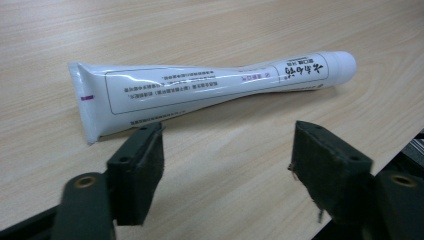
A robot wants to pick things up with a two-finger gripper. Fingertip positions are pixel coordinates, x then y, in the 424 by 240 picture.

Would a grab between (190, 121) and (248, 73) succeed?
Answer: No

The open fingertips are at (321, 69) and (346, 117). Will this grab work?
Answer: No

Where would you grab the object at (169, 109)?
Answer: [[209, 62], [238, 134]]

